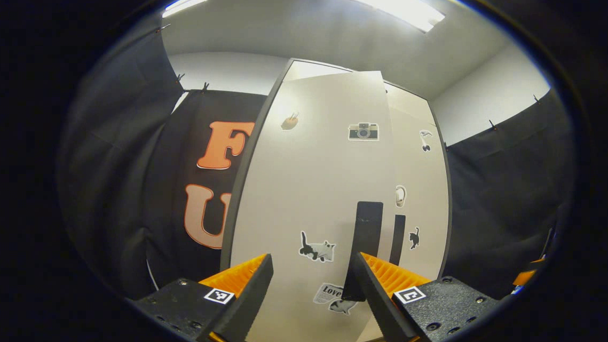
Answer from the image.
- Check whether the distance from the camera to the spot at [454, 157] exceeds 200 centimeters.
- No.
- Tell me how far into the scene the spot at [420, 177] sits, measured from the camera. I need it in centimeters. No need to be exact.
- 33 centimeters.
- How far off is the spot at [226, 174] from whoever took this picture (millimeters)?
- 760 millimeters.
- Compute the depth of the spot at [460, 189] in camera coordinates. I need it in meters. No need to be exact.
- 0.88 meters.
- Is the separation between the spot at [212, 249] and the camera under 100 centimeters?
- Yes.
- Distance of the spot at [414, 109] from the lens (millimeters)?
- 409 millimeters.
